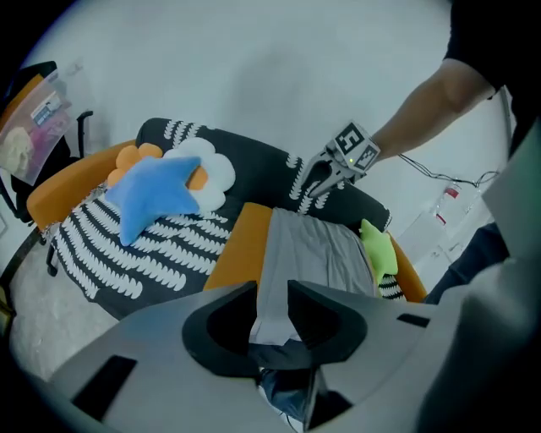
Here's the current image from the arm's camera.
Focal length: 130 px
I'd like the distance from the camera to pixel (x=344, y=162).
24.6 cm
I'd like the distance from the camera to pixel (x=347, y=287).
25.7 cm
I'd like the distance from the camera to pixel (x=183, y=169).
37.8 cm
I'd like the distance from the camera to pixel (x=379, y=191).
64.1 cm
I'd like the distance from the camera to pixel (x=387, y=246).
48.4 cm
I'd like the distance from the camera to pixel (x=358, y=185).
63.6 cm
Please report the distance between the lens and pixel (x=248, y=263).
27.1 cm
